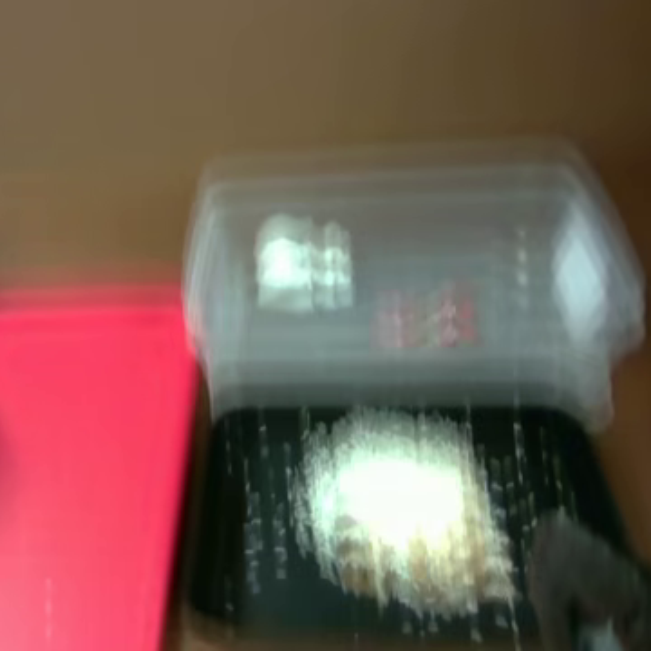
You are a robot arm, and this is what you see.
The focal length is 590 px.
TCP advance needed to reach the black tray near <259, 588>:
8 in.
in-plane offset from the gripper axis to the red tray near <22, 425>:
8 in to the left / 8 in down.
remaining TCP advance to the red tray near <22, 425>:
14 in.
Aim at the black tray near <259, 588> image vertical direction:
Down.
